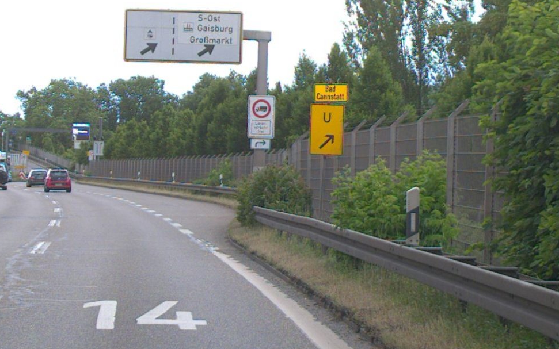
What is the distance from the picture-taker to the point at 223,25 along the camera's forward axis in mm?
75000

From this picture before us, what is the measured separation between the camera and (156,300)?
2190 centimetres

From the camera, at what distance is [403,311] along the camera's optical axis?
18059 millimetres

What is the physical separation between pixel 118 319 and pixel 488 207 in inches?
196

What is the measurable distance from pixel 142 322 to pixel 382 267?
12.0ft

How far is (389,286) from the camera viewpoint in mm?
20436

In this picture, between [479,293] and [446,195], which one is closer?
[479,293]

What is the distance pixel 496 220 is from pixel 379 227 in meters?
2.65

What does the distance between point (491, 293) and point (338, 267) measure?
9.81 m

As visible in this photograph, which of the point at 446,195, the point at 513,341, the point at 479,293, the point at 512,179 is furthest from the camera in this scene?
the point at 446,195

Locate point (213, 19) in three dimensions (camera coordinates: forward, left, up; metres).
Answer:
(74.96, 2.50, 5.85)

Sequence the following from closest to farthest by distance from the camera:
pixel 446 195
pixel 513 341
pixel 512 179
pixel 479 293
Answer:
pixel 513 341
pixel 479 293
pixel 512 179
pixel 446 195

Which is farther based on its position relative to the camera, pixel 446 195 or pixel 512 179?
pixel 446 195

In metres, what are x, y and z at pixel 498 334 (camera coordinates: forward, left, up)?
(14.66, -1.62, -1.17)

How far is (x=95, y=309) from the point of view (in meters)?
20.6

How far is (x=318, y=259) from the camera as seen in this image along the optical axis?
27502 millimetres

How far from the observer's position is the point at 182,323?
62.4ft

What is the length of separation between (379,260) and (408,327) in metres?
6.83

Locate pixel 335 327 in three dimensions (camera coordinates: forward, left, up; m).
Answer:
(18.61, -0.53, -1.43)

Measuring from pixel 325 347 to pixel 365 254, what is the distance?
299 inches

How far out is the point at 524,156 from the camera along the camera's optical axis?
17.8 m

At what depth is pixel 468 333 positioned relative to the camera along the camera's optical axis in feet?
49.9
